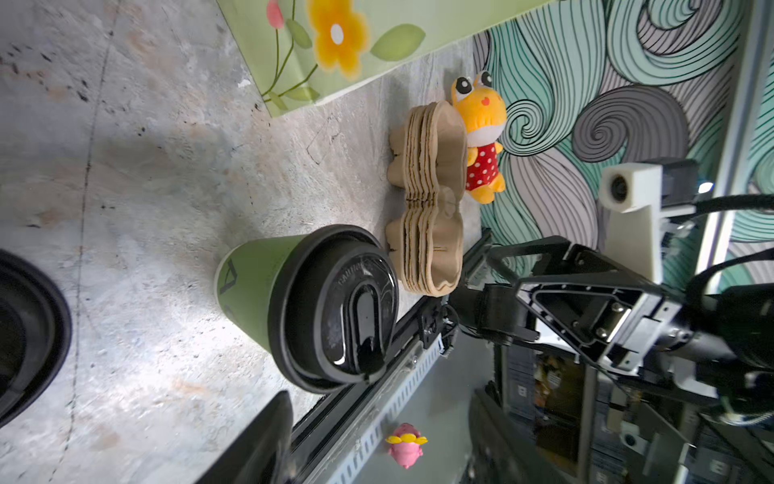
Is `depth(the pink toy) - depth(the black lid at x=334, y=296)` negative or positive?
positive
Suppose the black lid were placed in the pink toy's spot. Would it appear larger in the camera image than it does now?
no
